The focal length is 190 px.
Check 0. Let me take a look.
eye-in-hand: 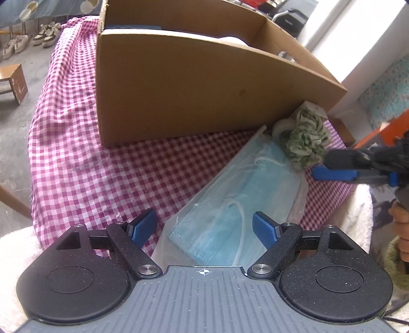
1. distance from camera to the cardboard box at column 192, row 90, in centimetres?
14.5 centimeters.
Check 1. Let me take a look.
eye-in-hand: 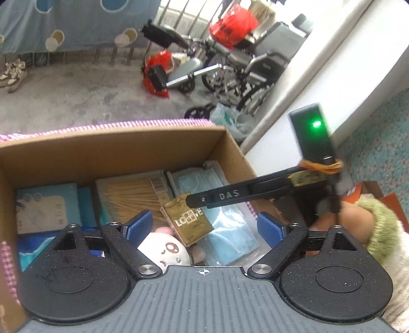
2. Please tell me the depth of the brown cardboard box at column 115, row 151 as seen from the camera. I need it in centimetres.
23.8 centimeters.
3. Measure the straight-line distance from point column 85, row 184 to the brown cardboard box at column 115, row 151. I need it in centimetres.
8.0 centimeters.
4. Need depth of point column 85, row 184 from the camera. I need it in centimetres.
25.3 centimeters.
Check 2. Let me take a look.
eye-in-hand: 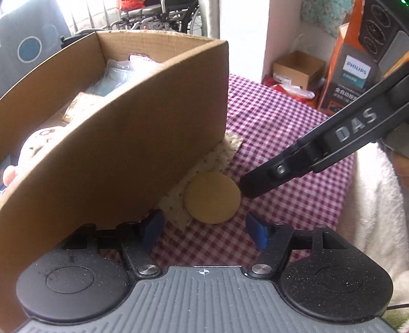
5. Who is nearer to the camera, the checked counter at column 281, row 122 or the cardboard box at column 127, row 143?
The cardboard box.
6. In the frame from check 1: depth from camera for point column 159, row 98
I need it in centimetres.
126.1 centimeters.
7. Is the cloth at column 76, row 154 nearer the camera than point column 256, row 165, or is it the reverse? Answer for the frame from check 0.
The cloth at column 76, row 154.
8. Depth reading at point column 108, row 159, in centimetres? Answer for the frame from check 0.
15.9 centimeters.
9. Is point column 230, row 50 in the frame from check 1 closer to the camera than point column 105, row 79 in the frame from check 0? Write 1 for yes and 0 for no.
0
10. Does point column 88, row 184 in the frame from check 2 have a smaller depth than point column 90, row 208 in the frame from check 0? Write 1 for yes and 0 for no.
1
